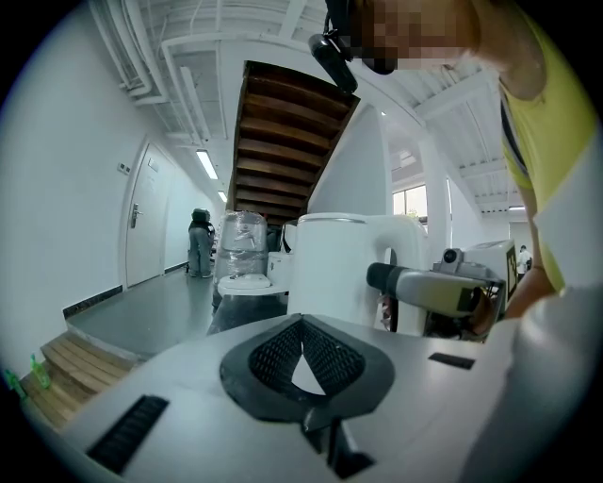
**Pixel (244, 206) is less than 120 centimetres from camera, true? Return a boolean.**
False

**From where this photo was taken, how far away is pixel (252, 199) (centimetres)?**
223.8

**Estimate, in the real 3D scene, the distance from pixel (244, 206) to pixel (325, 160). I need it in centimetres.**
154.2

